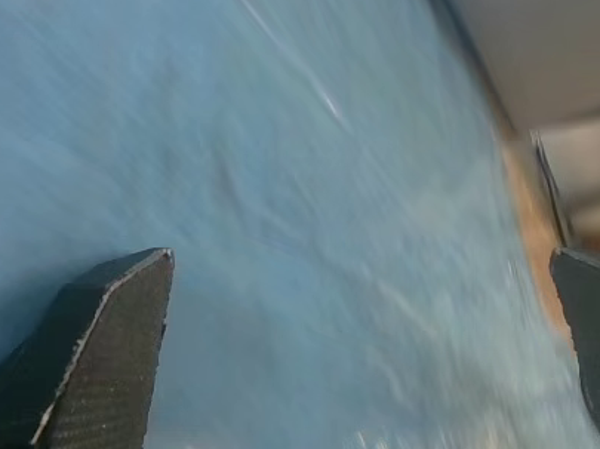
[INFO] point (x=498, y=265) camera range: 47cm
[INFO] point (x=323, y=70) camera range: 25cm
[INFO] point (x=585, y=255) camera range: 10cm
